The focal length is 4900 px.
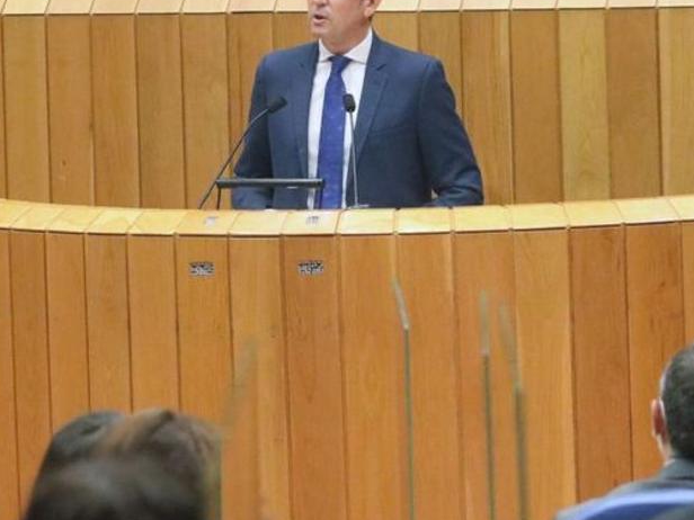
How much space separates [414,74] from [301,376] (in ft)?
7.51

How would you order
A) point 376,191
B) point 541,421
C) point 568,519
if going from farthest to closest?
point 376,191 → point 541,421 → point 568,519

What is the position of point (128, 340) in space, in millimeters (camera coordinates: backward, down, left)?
(-10237, 169, 456)

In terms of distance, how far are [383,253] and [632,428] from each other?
2.11ft

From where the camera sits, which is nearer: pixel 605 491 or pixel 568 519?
pixel 568 519

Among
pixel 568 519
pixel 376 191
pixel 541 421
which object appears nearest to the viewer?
pixel 568 519

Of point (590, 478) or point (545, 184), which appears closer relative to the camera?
point (590, 478)

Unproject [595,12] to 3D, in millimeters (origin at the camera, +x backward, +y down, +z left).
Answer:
(-13059, -659, -662)

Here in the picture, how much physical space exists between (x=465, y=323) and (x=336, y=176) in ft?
7.09

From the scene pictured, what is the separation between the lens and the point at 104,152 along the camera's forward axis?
44.3 ft

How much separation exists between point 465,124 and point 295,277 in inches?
126

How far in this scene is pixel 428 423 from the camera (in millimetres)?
9954

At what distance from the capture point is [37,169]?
13.5m

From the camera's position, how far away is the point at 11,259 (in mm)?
10511

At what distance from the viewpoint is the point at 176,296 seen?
10.2 m

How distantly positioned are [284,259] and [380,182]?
6.84 feet

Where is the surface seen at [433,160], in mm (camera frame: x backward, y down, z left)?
(-12193, -248, -215)

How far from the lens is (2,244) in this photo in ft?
34.6

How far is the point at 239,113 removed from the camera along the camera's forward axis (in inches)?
525

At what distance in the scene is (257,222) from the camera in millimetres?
10334

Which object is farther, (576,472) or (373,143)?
(373,143)

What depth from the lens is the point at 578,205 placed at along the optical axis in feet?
35.0

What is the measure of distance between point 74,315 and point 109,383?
0.17m
